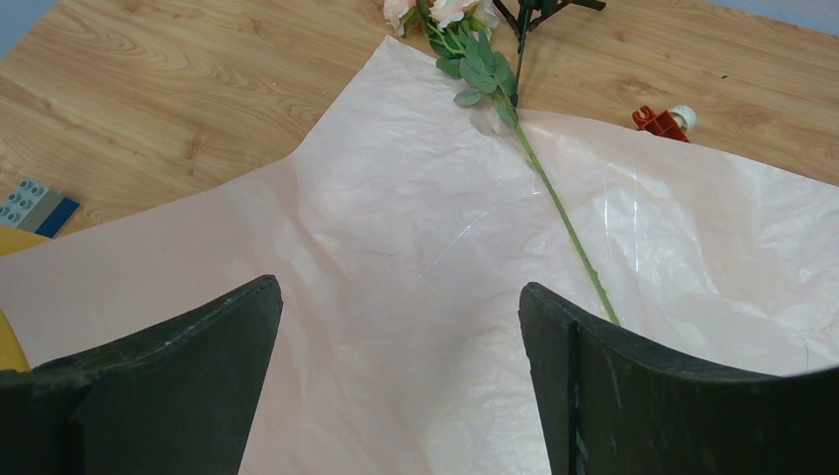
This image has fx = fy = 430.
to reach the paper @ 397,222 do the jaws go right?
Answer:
no
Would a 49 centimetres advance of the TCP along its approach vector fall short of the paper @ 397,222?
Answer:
no
